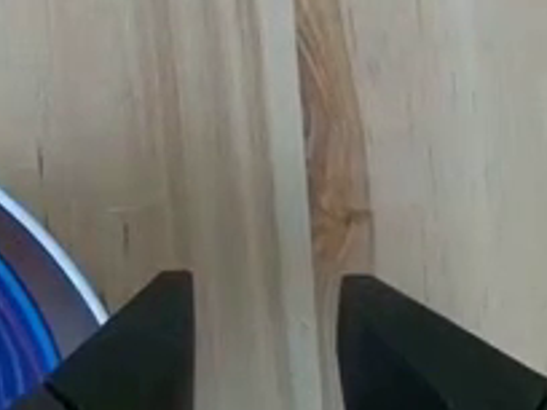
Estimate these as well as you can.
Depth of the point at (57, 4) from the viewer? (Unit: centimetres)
20.6 cm.

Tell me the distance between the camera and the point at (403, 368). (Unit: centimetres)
8.3 cm, roughly.

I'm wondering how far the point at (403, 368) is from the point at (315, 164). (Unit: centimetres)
I get 13.6 cm.

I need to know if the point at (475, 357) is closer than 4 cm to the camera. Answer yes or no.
No

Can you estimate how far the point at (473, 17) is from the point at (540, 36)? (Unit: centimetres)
The distance is about 1.7 cm.

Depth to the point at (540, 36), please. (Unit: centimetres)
Somewhere near 22.1 cm.

